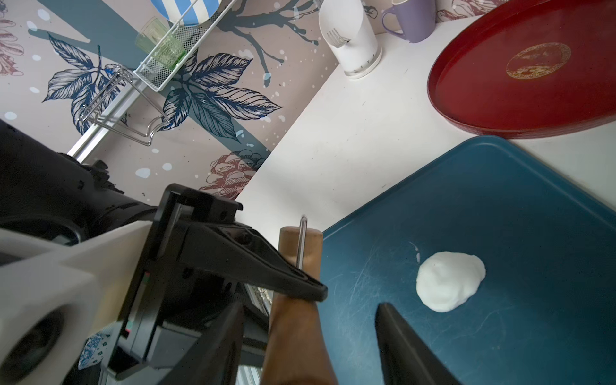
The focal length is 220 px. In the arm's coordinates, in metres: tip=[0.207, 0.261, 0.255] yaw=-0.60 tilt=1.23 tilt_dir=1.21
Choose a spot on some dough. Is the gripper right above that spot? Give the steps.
Dough: pixel (449, 281)
Going straight down, the gripper lands at: (424, 356)
Offset right in the image ~ 0.052 m
Offset up in the image ~ 0.065 m
Image right, in the arm's axes = (cos(yaw), sin(yaw)) = (cos(-0.60), sin(-0.60)) = (0.825, -0.565)
Image up, in the arm's axes = (-sin(yaw), cos(yaw)) = (0.565, 0.825)
Move = offset right * image right + offset up * image up = 0.052 * (0.825, -0.565) + 0.065 * (0.565, 0.825) = (0.080, 0.024) m
Target = tip + move = (0.207, 0.261) + (0.080, 0.024) = (0.287, 0.285) m
Length of the move = sqrt(0.080**2 + 0.024**2) = 0.084 m
Lined up (within 0.02 m)? 0.084 >= 0.02, so no
